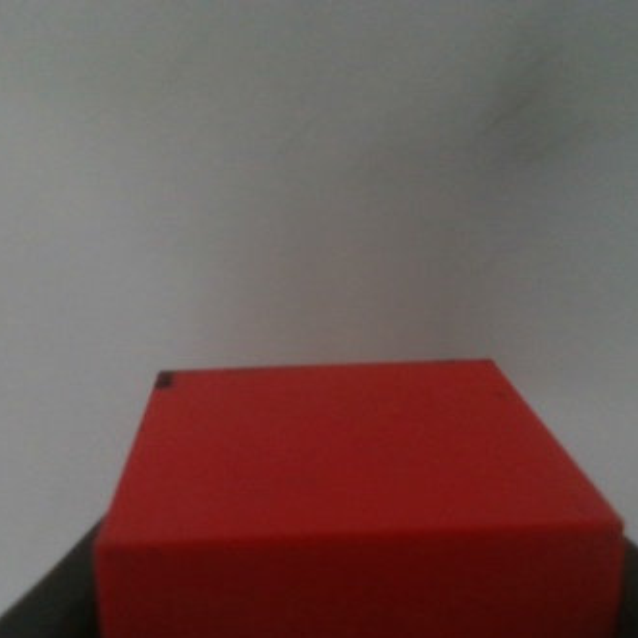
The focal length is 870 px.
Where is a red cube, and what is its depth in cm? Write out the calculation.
Position in the image: (355, 509)
Endpoints: (101, 527), (621, 527)
Span in pixels = 621 - 101 = 520 px
Physical span: about 5.6 cm
Distance from the camera = focal length * physical span / span in pixels = 870 * 5.6 / 520 = 9.4 cm
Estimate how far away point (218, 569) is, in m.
0.093
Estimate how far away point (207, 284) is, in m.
0.166
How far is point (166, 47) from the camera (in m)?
0.153
